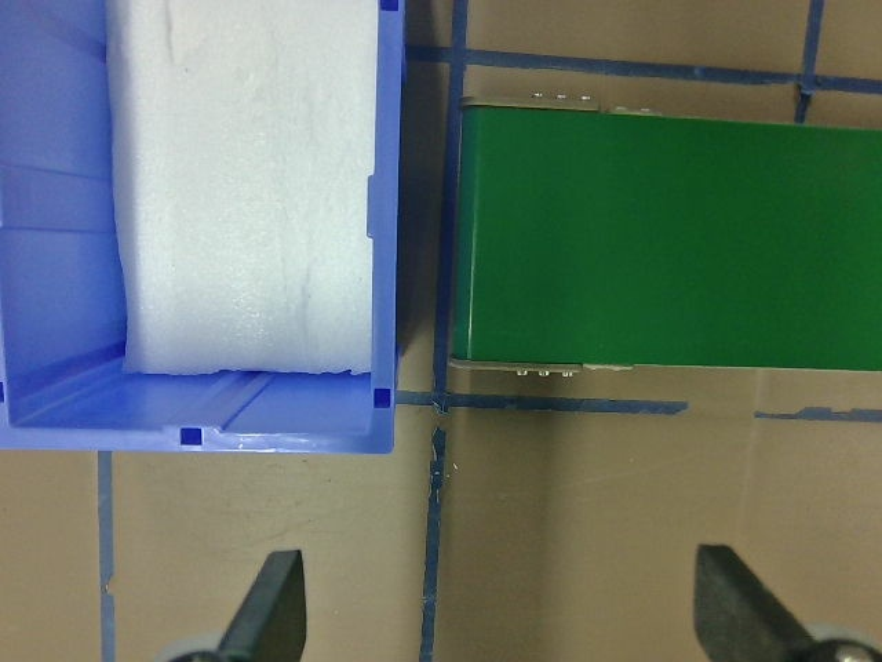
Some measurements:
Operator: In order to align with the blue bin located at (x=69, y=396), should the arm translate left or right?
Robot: left
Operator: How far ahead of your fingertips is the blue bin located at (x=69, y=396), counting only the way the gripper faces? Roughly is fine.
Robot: approx. 20 centimetres
